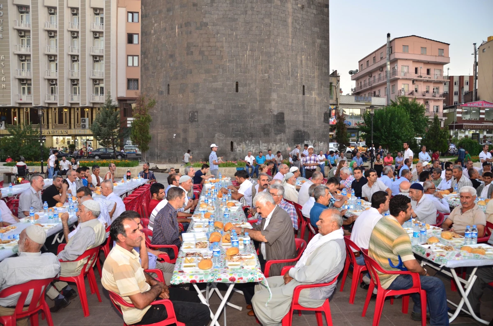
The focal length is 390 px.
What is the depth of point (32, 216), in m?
6.266
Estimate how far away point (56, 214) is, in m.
6.322
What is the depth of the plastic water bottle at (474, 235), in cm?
471.1
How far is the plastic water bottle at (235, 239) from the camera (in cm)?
439.8
